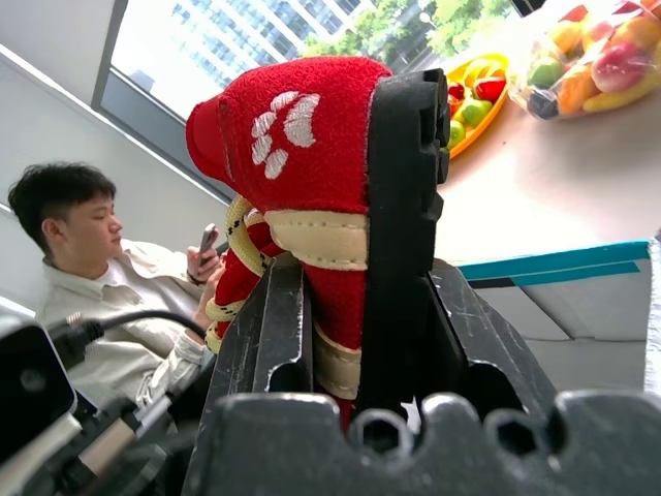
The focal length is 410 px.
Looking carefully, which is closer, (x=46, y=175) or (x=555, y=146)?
(x=555, y=146)

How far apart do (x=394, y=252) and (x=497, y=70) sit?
53.2 centimetres

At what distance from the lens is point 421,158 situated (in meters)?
0.064

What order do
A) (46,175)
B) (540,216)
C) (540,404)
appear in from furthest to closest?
(46,175) → (540,216) → (540,404)

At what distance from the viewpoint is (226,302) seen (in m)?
0.113

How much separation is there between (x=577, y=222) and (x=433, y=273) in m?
0.283

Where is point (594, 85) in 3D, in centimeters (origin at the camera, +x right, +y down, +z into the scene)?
(21.9, -13.2, 33.2)

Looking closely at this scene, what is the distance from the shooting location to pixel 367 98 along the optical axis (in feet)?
0.212

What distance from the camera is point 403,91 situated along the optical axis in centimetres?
6.4

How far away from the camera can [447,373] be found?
64mm

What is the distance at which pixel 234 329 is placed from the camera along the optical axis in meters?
0.067

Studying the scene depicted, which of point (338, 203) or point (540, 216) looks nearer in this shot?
point (338, 203)

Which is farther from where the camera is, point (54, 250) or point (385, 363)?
point (54, 250)

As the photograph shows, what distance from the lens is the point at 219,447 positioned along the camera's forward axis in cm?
4.5

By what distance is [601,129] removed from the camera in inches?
13.01

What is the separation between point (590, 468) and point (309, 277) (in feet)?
0.152

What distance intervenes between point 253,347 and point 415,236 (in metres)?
0.031

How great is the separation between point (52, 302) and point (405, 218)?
1.045 metres

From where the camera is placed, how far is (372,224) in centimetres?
6.6

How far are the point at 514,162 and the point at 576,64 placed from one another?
0.094 meters

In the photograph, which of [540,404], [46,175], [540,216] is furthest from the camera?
[46,175]

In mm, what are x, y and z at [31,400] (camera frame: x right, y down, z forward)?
(-98, 51, 134)

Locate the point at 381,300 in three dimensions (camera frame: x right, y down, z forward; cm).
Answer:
(0.9, 0.9, 7.0)
